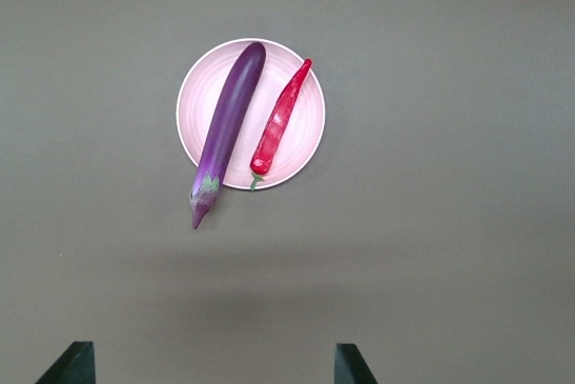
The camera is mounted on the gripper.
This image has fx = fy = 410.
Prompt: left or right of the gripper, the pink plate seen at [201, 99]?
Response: I'd say left.

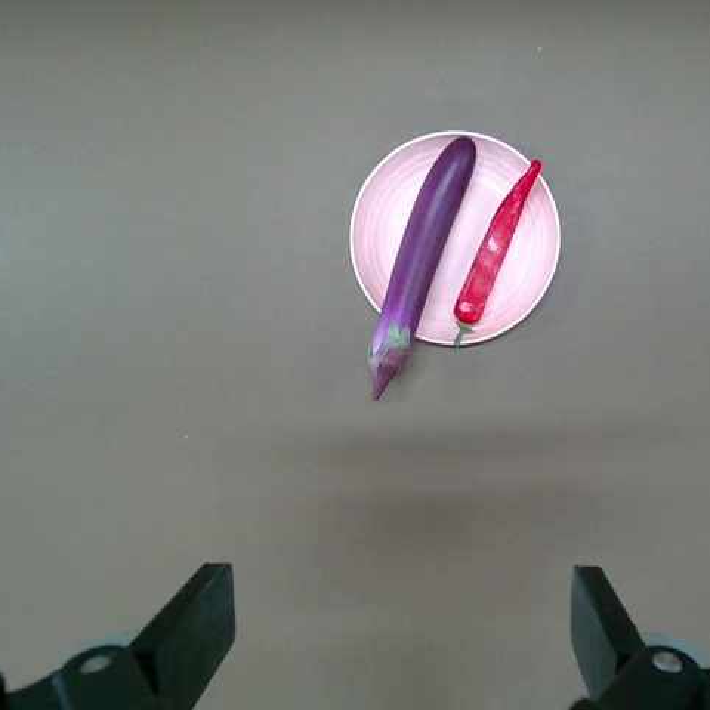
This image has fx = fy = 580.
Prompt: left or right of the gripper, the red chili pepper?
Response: I'd say right.

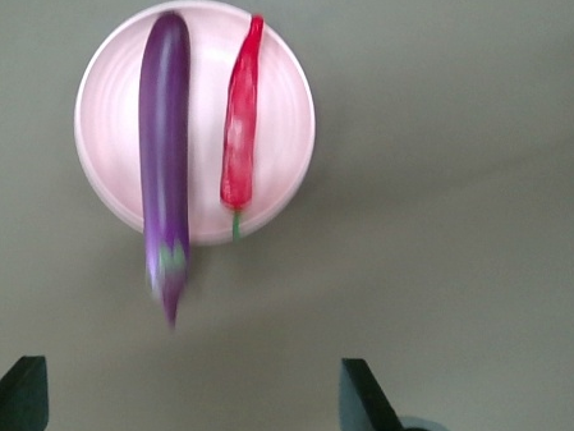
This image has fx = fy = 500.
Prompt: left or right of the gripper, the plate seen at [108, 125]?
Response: I'd say left.

